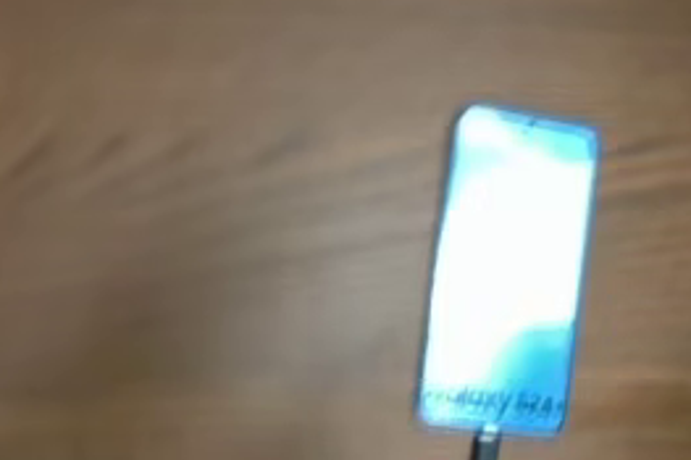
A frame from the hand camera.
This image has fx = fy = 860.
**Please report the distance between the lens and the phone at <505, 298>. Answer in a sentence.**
In camera coordinates, the phone at <505, 298> has a depth of 42.5 cm.

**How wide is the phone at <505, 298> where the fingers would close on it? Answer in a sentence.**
The real-world width of the phone at <505, 298> is close to 7.5 cm.

